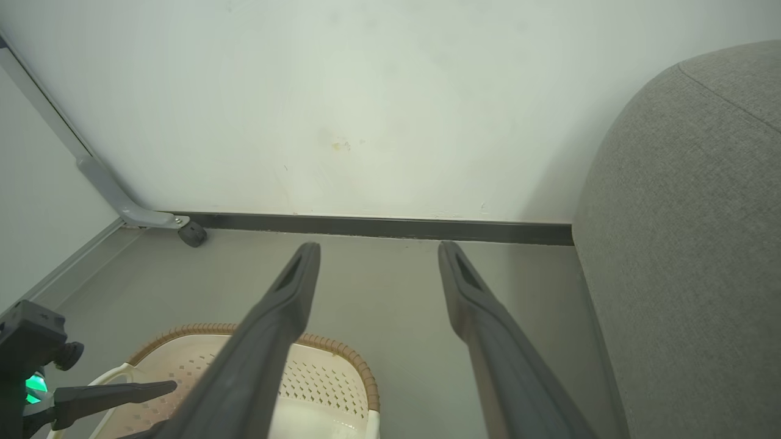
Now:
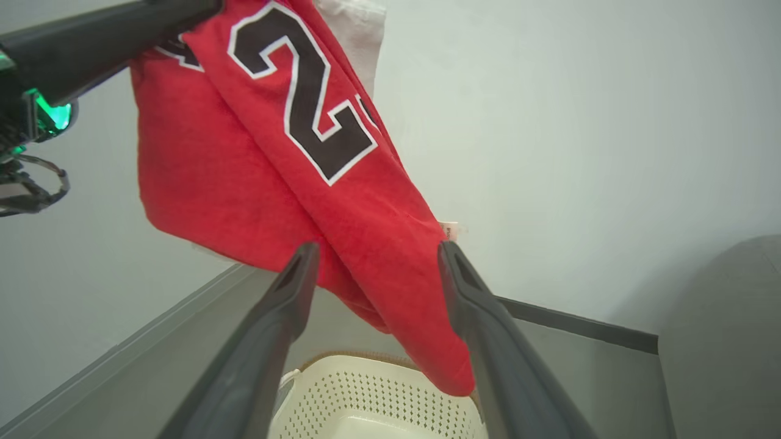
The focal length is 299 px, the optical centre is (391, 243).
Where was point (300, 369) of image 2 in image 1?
[131, 362]
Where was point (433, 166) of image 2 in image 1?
[279, 58]
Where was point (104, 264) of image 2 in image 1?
out of view
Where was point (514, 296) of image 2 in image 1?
[425, 215]
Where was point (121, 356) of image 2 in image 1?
out of view
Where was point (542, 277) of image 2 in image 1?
[443, 184]
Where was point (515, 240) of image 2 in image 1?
[404, 144]
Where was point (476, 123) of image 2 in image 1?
out of view
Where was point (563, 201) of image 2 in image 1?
[445, 76]
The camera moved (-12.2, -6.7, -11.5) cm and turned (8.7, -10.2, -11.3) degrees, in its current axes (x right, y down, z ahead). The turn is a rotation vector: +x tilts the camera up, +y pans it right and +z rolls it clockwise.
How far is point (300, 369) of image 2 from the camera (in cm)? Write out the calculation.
Match in image 1: (131, 362)
Lens distortion: too large to triangulate
Depth: about 48.9 cm
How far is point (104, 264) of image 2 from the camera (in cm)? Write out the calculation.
Match in image 1: out of view, so can't triangulate
Depth: about 64.6 cm
